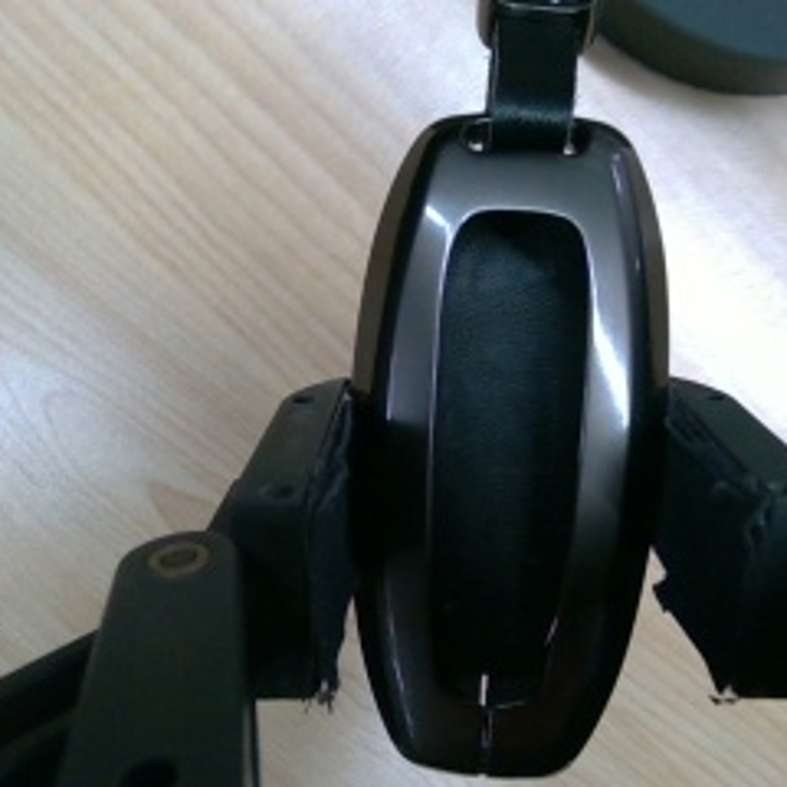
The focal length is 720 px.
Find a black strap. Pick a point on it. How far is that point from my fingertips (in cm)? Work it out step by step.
Where the fingertips would meet: pixel (494, 434), depth ≈ 11.2 cm
Black strap: pixel (539, 40), depth ≈ 8.5 cm
Ahead = object depth - fingertip depth = 8.5 - 11.2 = -2.7 cm
Right of the fingertips ≈ 0.3 cm
Down from the fingertips ≈ -4.9 cm
Straight-line distance = √(ahead² + right² + down²) = √((-2.7)² + 0.3² + (-4.9)²) = 5.6 cm
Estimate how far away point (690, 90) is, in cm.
21.3
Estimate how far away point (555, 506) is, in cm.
9.0
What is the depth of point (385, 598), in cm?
9.4
